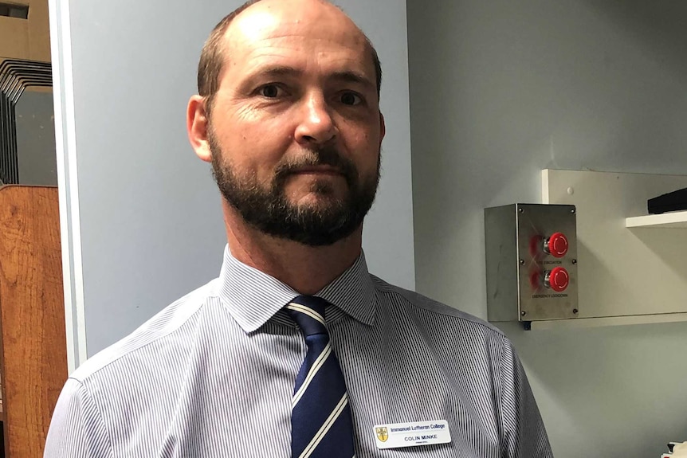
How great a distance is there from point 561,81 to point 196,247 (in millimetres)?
1080

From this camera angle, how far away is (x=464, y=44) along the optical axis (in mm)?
1458

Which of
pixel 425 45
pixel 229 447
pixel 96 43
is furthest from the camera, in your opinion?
pixel 425 45

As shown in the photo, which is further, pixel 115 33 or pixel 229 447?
pixel 115 33

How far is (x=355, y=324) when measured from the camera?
833mm

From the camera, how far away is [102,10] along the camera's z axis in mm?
949

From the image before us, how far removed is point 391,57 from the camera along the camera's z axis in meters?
1.13

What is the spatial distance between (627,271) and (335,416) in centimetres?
116

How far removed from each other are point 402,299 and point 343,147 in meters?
0.28

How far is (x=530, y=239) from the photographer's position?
55.9 inches

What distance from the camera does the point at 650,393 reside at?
5.39 feet

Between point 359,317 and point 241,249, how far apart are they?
0.19 meters

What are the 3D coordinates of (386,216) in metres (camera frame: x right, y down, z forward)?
(0.08, -0.02, 1.12)

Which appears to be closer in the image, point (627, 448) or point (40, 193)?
point (40, 193)

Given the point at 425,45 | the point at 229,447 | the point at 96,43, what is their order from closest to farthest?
the point at 229,447 < the point at 96,43 < the point at 425,45

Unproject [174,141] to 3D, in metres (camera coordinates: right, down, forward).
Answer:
(-0.28, -0.15, 0.99)

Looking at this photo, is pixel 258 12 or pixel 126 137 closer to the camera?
pixel 258 12

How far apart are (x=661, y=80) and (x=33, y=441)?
1.79 metres

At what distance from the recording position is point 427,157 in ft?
4.60

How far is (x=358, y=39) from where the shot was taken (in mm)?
826

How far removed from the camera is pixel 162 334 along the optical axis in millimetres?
802

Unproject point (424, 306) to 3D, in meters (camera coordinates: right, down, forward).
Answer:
(0.12, 0.12, 0.92)

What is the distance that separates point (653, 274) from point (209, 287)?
1.29 m
